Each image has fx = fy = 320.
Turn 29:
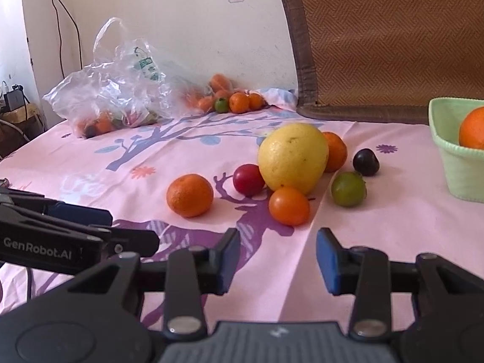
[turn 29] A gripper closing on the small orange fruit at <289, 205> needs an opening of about 0.033m.
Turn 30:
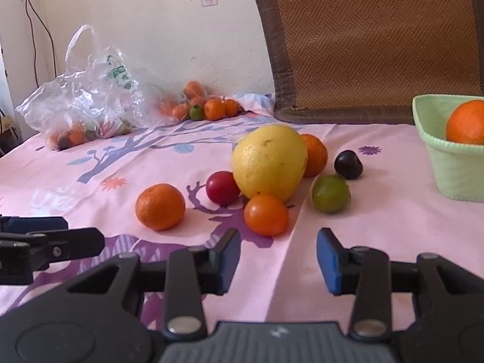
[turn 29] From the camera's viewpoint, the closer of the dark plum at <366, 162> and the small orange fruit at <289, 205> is the small orange fruit.
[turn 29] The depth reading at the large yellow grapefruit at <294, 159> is 0.244m.
